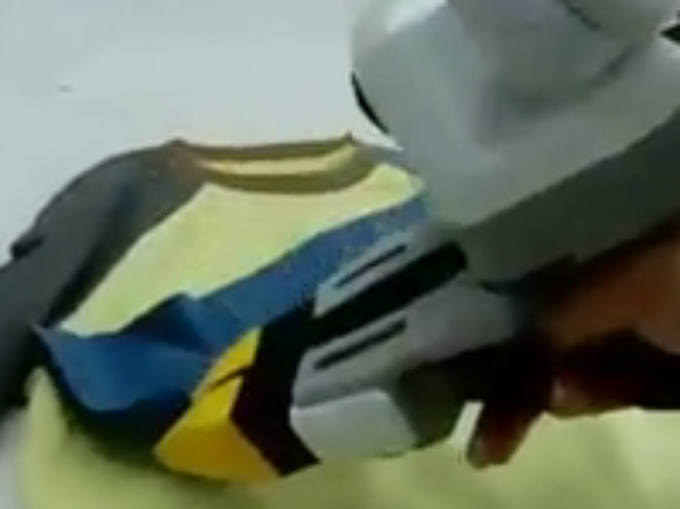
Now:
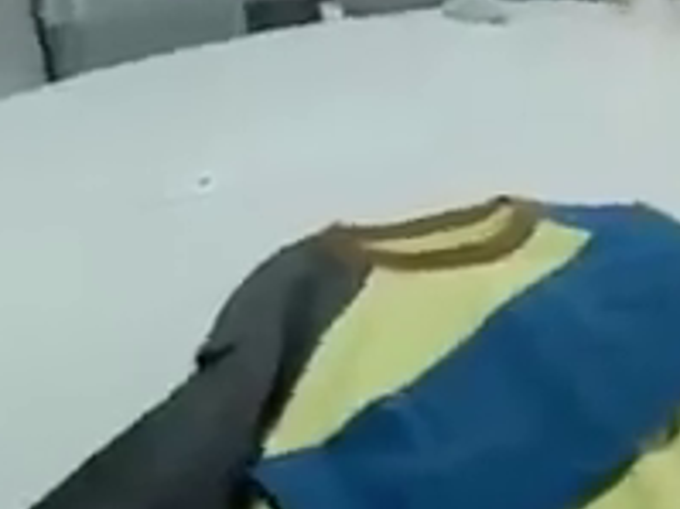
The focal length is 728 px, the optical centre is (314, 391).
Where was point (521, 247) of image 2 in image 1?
[355, 184]
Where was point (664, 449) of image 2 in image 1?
hidden
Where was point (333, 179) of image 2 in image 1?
[191, 99]
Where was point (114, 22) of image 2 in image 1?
out of view
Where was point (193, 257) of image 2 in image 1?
[35, 156]
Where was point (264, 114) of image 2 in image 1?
[142, 33]
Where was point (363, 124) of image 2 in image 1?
[235, 54]
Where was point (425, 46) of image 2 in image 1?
out of view
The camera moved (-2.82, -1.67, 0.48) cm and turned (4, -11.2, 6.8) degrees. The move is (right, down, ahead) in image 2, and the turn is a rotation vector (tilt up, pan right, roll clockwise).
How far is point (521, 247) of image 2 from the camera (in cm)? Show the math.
Same point in image 1: (355, 184)
Lens distortion: too large to triangulate
Depth by eye ≈ 41.2 cm
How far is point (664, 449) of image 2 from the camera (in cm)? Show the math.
Same point in image 1: hidden, so can't triangulate
Depth by eye ≈ 27.2 cm
